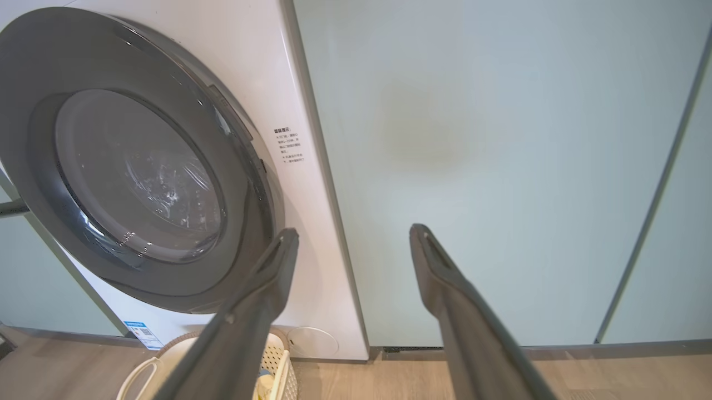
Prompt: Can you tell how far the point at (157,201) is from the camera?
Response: 0.469 meters.

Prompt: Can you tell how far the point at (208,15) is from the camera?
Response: 0.286 meters.

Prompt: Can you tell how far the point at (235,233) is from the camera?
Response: 0.426 meters.

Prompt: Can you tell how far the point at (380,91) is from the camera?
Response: 0.307 meters.

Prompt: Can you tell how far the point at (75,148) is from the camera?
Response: 0.426 meters.

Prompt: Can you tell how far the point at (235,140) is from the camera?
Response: 0.323 meters.

